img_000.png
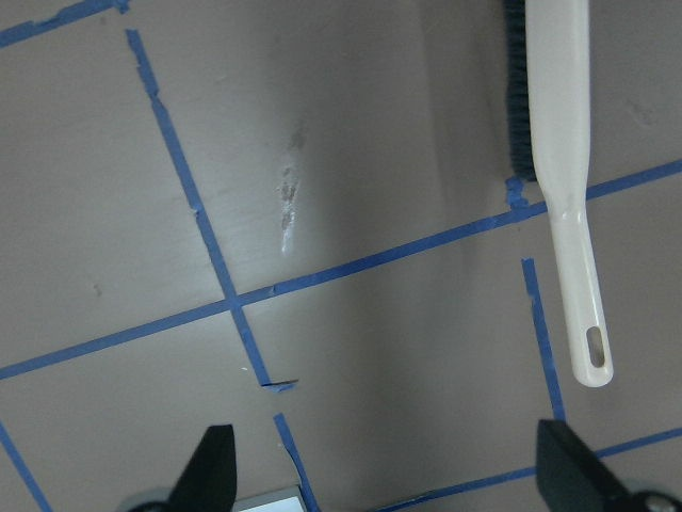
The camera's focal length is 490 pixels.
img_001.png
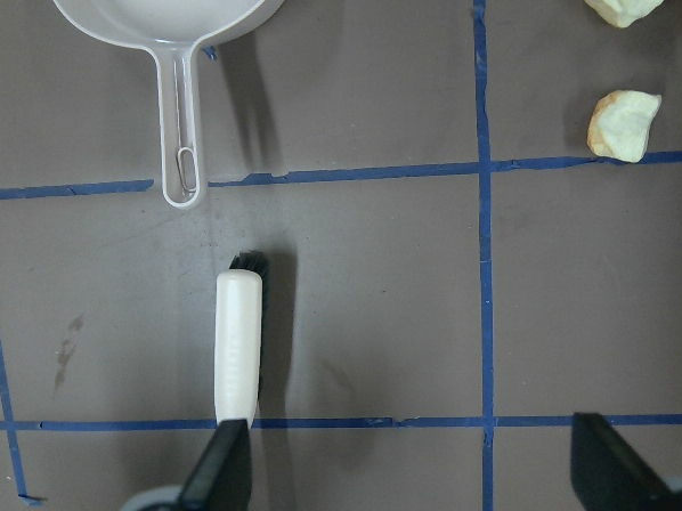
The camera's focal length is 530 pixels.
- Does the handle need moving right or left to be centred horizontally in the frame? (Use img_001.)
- Right.
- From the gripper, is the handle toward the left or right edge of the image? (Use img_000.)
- Right.
